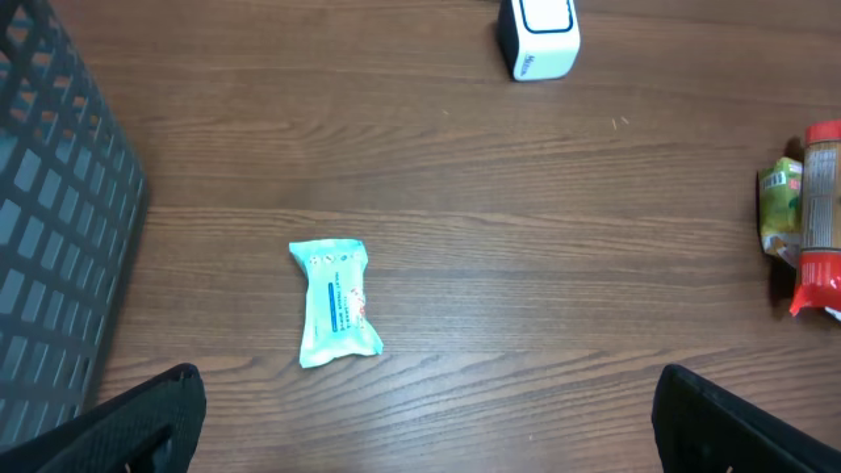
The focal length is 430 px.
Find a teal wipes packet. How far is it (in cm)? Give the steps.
Position in the image: (339, 335)
Endpoints: (329, 240), (341, 355)
Apparent size = sqrt((341 - 329)^2 + (355 - 240)^2) = 116 px
Physical size: about 11.8 cm
Depth = focal length * physical size / apparent size = 430 * 11.8 / 116 = 43.7 cm
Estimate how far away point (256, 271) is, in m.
0.447
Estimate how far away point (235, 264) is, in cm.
44.8
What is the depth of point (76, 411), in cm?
33.2
